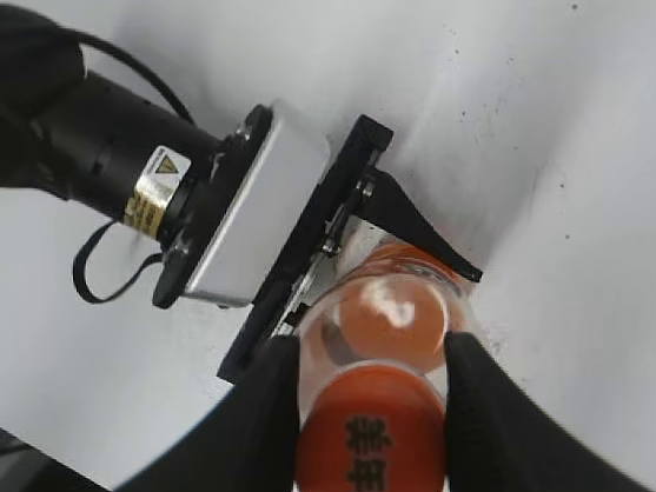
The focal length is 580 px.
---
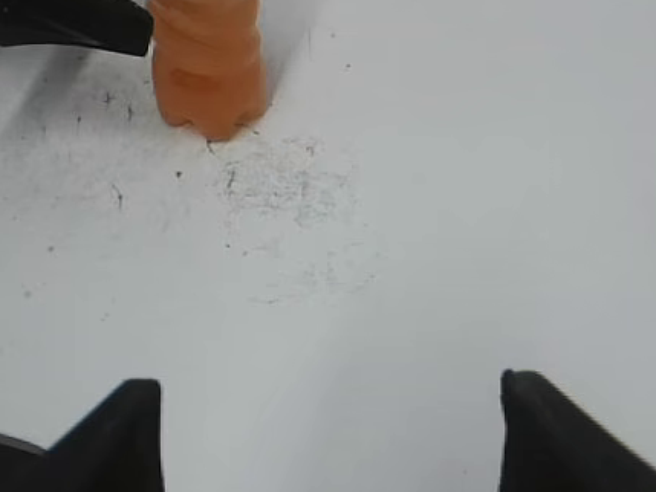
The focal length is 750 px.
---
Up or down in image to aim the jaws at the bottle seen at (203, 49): up
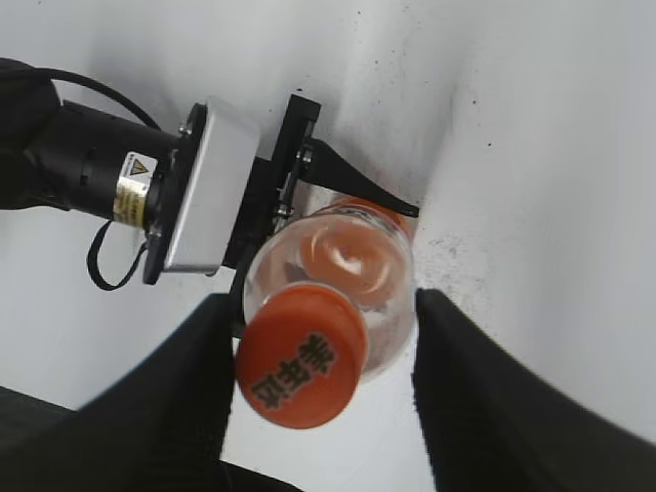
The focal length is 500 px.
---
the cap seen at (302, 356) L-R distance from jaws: 0.6cm left
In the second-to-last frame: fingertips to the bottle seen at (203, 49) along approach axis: 26.4cm
